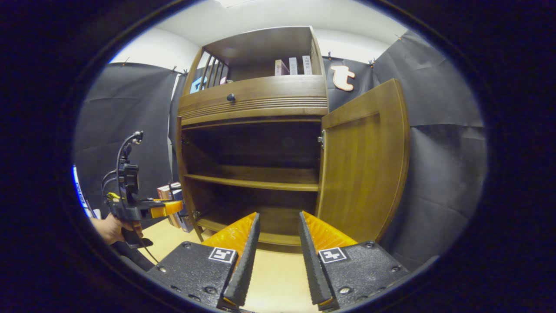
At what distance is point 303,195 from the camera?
0.73m

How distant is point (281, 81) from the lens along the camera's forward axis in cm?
35.0

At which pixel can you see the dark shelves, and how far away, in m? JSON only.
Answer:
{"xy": [253, 182], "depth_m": 0.439}

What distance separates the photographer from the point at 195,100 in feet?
1.34

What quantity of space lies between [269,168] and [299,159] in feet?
0.51

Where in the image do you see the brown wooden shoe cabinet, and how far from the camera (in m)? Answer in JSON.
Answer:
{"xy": [253, 97], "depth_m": 0.367}

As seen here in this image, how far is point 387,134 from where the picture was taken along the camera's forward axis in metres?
0.10

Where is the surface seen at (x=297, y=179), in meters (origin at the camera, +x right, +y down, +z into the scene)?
(0.065, 0.078, 0.469)

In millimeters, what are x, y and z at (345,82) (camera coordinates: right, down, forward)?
(519, -688, 845)

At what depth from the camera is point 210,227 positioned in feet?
1.63

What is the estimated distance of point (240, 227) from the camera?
0.11m

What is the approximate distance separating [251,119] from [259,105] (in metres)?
0.05

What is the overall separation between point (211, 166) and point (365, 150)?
0.71m

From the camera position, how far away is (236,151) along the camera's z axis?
73.6 centimetres

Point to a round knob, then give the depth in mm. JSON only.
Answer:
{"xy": [231, 97], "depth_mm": 366}

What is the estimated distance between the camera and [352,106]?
168 mm

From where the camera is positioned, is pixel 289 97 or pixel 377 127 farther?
pixel 289 97

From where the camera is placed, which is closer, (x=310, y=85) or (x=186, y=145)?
(x=310, y=85)

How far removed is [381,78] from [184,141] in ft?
4.69

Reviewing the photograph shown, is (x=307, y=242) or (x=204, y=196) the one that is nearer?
(x=307, y=242)
